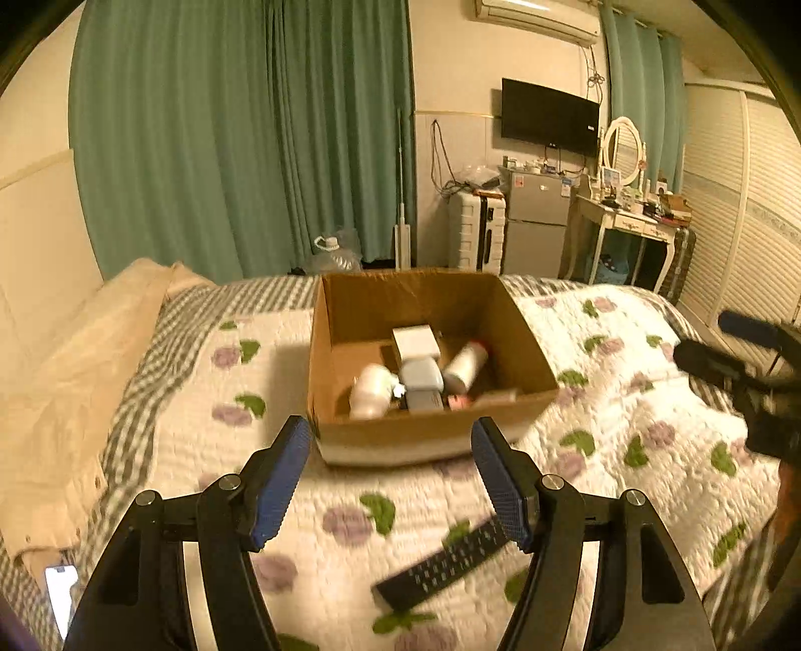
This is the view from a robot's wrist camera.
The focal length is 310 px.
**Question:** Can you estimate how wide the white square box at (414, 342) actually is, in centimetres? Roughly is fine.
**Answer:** I'd say 5 centimetres.

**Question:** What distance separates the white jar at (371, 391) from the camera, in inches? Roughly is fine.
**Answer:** It's about 12 inches away.

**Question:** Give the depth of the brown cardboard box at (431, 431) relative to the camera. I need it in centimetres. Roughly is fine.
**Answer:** About 24 centimetres from the camera.

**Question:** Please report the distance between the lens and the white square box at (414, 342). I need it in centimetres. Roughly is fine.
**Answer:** That's 38 centimetres.

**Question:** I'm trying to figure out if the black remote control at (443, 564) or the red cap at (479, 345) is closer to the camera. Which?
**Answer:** The black remote control, by the look of it.

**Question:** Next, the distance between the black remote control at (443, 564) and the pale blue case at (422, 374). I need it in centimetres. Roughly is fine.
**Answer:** It comes to 21 centimetres.

